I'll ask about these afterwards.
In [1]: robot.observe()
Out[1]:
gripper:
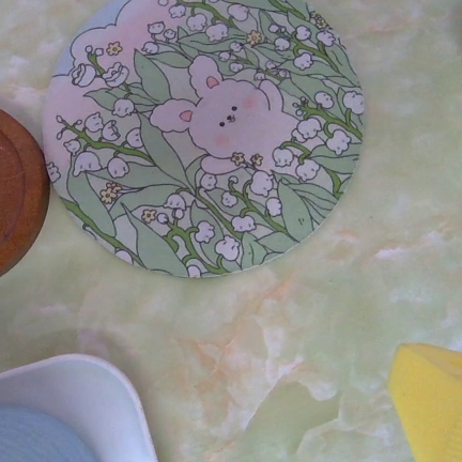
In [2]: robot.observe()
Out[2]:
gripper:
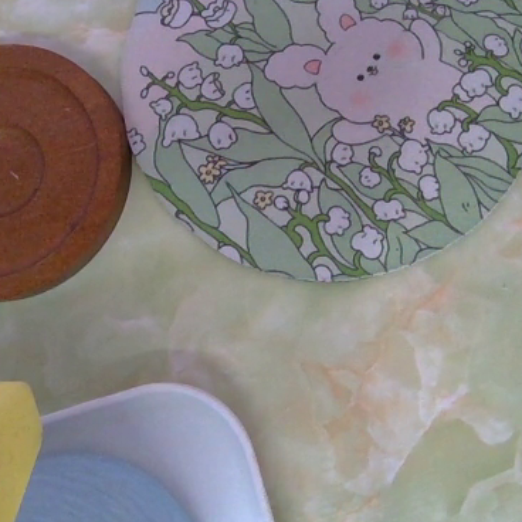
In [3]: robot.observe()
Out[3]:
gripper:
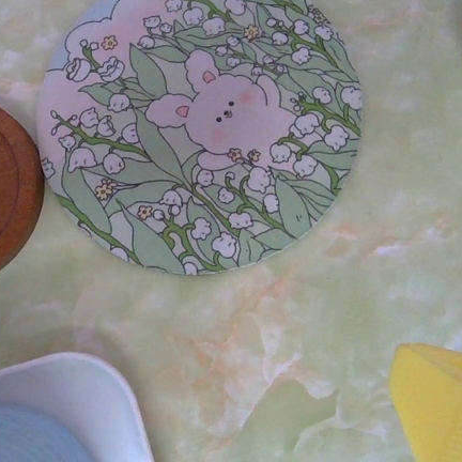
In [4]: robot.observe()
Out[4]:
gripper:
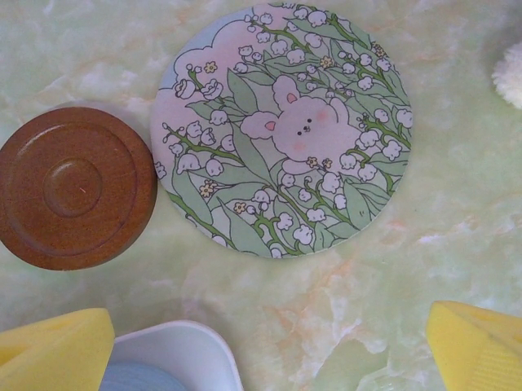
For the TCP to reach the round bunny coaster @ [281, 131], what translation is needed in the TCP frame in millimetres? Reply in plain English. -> Relative to the gripper's fingertips, the round bunny coaster @ [281, 131] is positioned 11 mm right, 21 mm up and 146 mm forward.
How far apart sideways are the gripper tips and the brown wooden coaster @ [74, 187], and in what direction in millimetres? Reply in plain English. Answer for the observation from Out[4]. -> The side-to-side move that centers the gripper on the brown wooden coaster @ [74, 187] is 128 mm left.
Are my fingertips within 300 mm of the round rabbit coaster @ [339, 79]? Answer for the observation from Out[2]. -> yes
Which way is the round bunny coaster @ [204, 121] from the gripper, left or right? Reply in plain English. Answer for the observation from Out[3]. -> Measured against the claw, the round bunny coaster @ [204, 121] lies right.
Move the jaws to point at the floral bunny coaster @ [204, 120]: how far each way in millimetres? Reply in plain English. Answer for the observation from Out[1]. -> The horizontal and vertical correction to target the floral bunny coaster @ [204, 120] is 15 mm right and 18 mm up.
